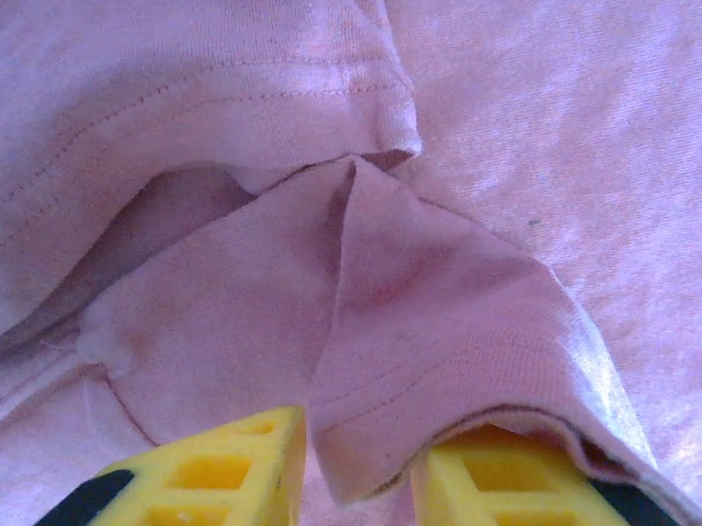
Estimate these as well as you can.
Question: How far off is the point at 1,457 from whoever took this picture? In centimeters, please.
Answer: The camera is 13.2 centimeters from the point at 1,457.

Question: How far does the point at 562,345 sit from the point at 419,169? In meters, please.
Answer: Close to 0.057 meters.

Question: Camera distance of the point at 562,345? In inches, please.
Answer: 3.1 inches, roughly.

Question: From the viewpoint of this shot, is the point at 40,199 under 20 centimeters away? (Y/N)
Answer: Y

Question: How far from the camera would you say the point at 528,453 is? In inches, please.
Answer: The point at 528,453 sits about 2.8 inches away.

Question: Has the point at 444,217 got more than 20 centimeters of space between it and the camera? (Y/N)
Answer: N

